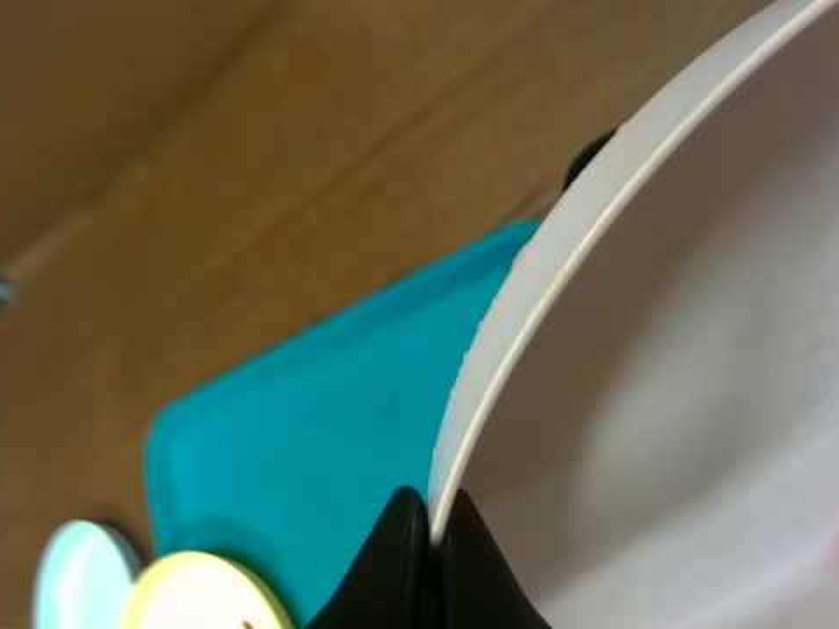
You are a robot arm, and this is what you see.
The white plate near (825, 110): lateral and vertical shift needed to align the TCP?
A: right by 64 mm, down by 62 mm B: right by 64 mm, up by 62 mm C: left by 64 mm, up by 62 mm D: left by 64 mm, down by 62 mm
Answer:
B: right by 64 mm, up by 62 mm
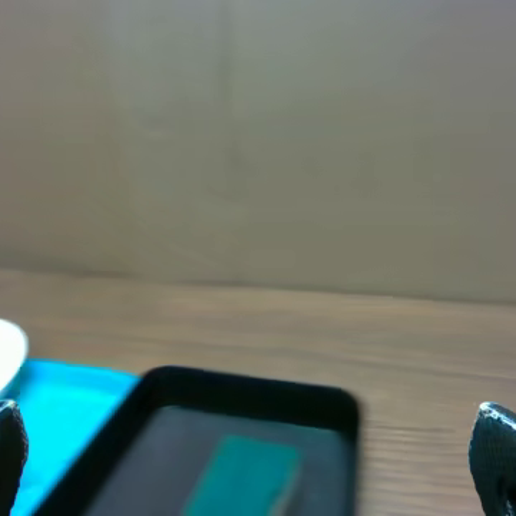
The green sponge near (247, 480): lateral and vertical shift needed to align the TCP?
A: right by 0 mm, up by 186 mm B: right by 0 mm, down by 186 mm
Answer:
B: right by 0 mm, down by 186 mm
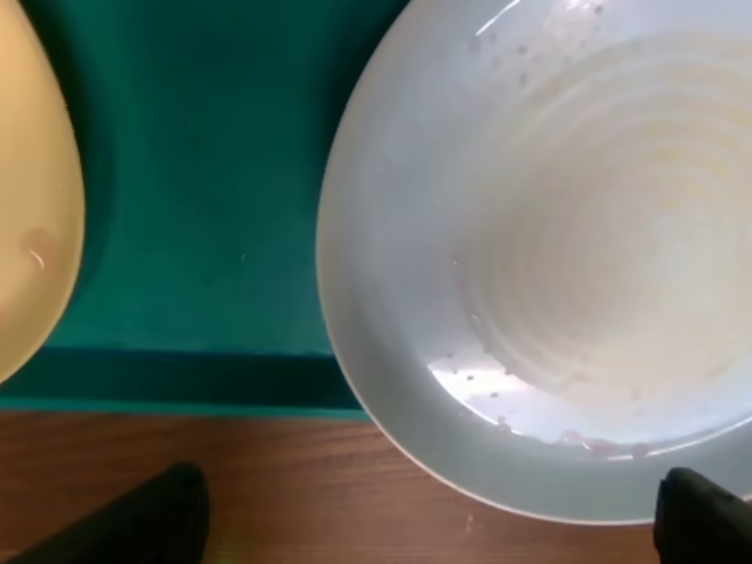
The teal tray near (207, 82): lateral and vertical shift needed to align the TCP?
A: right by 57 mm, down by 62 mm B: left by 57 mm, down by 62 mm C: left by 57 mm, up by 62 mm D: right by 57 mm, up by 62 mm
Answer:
C: left by 57 mm, up by 62 mm
